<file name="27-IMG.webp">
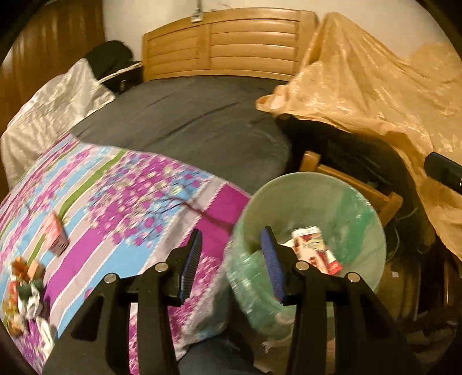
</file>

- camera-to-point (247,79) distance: 96.0 centimeters
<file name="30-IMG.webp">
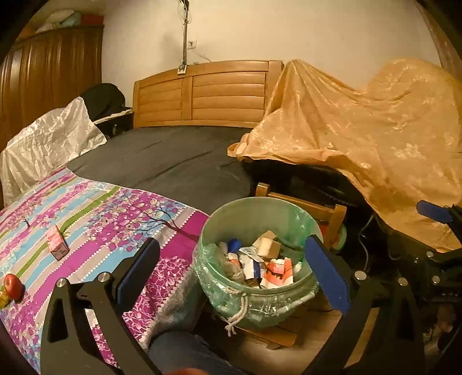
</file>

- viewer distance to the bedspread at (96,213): 45.5 centimeters
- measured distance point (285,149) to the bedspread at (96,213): 68.1 centimeters
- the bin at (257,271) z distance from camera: 33.7 centimeters
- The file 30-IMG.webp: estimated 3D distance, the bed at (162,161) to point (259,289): 73.0 centimeters
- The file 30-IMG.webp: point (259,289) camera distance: 22.9 centimeters
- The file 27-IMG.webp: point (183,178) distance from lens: 37.7 centimeters
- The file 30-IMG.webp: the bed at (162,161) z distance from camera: 78.7 centimeters
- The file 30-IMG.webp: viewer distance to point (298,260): 37.7 centimeters
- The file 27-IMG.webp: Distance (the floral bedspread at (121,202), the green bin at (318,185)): 42.0 centimeters
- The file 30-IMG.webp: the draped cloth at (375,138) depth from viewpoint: 50.1 centimeters
